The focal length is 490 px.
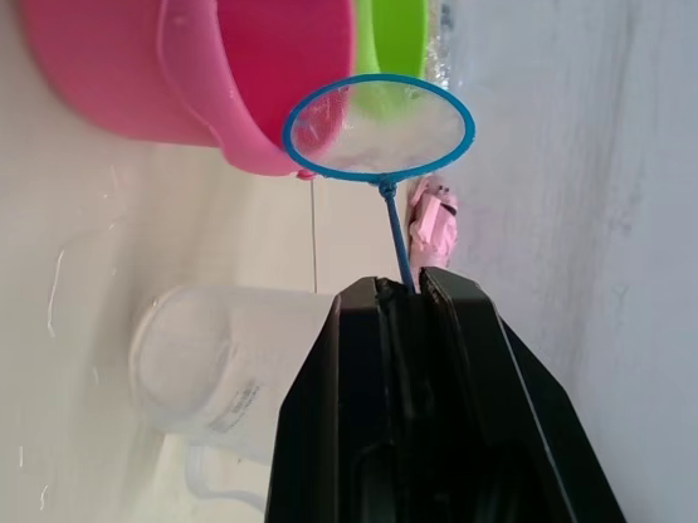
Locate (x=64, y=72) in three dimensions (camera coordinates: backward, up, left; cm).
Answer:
(-18.7, 7.1, 10.7)

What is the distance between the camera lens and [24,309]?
0.197m

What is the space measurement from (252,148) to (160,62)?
3.8 centimetres

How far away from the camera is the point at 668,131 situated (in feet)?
2.177

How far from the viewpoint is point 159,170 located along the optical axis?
250 millimetres

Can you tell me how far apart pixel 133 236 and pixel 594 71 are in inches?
26.79

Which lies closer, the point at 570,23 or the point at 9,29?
the point at 9,29

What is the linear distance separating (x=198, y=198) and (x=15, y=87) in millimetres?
107

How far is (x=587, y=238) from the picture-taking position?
752 millimetres

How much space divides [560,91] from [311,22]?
1.958ft

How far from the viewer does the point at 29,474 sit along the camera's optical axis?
20.7cm

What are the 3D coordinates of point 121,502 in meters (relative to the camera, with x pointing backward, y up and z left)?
(-0.250, -0.121, 0.115)

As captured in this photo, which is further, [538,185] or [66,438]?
[538,185]

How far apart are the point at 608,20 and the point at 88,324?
2.407 feet

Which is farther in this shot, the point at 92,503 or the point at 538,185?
the point at 538,185

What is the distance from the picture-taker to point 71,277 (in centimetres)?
21.4

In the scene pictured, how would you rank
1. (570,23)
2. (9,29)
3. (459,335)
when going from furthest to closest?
(570,23), (9,29), (459,335)

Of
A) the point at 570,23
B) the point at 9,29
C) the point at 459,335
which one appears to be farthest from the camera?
the point at 570,23

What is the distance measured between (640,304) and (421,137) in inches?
28.24

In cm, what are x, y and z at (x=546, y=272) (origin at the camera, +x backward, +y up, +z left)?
(-79.2, -1.7, -32.2)

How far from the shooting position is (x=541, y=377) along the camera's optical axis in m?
0.062

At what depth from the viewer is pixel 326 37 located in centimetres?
22.5

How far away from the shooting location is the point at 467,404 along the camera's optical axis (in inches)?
2.35
